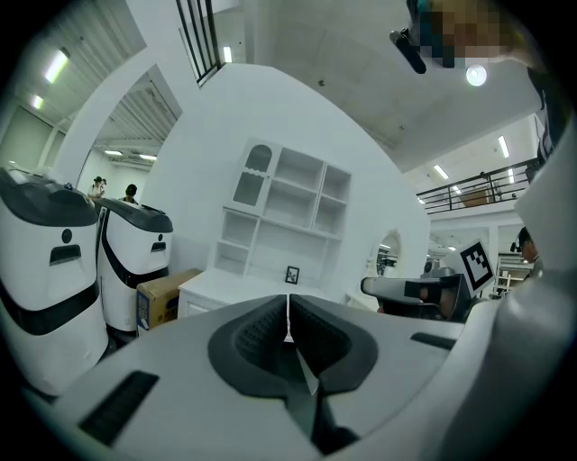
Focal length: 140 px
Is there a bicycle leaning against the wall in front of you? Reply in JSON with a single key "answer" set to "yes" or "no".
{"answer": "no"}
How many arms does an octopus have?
An octopus has eight arms.
Give the 3D distance separating the shelf hutch at (297, 212) and the point at (257, 176). Round it.
About 0.6 m.
For this image, determine the depth of the point at (257, 176). Round it.
About 1.1 m.
Need depth of the shelf hutch at (297, 212) from the camera. Round it.
About 1.4 m.
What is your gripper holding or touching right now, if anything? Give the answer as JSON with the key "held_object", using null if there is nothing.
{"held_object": null}
At what distance from the camera does pixel (163, 195) appear? Round it.
About 1.2 m.
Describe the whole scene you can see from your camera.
The view is a wide fisheye look at a bright, white-walled indoor space with high ceilings and a railed upper level. A white hutch with open shelves stands against the far wall, with rounded white and black machines and a cardboard box to its left. A few people are partly visible in the background, and a black-and-white square marker is on a device to the right.
